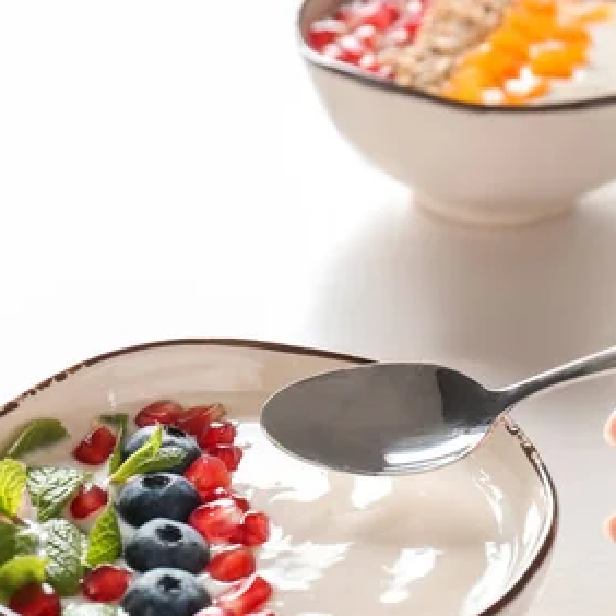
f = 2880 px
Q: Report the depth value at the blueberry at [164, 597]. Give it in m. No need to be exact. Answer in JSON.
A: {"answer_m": 0.55}
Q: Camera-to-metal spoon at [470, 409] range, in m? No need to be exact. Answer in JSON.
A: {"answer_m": 0.62}
